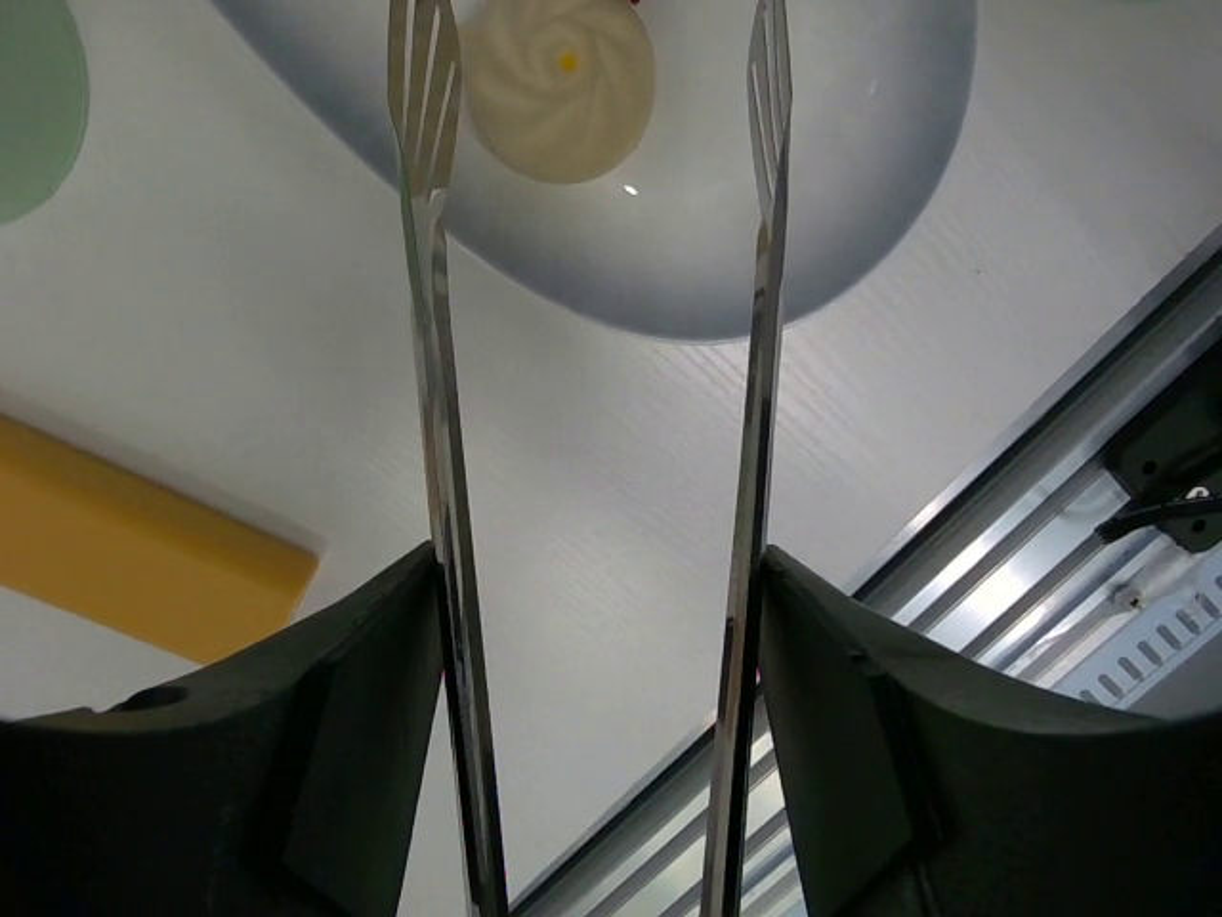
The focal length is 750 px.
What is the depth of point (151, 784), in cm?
5.2
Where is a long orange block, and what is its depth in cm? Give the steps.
Position in the image: (100, 543)
Opposite edges: (101, 621), (161, 485)
Size in pixels = sqrt((161 - 101)^2 + (621 - 485)^2) = 149 px
Physical size ≈ 5.3 cm
Distance = focal length * physical size / size in pixels = 750 * 5.3 / 149 = 26.7 cm
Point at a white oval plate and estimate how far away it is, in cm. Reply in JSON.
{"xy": [646, 247], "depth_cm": 25.7}
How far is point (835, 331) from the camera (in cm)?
28.4
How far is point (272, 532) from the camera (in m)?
0.290
